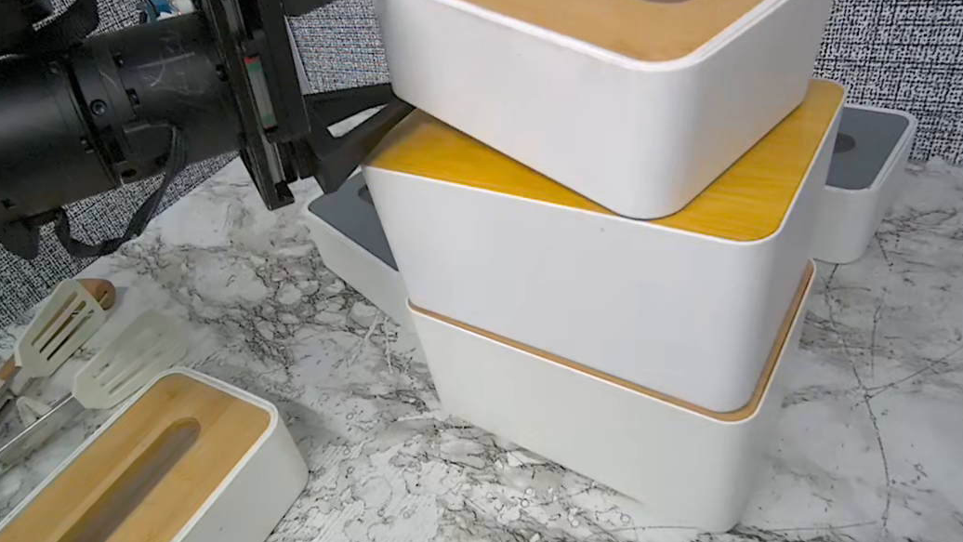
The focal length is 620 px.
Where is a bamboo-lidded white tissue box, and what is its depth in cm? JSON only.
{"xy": [600, 32], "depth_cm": 22.2}
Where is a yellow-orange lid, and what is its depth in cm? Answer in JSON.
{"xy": [737, 209], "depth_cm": 24.0}
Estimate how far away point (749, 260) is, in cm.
23.2
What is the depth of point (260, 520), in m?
0.40
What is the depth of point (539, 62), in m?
0.23
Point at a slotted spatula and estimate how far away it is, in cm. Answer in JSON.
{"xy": [148, 349], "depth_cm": 58.3}
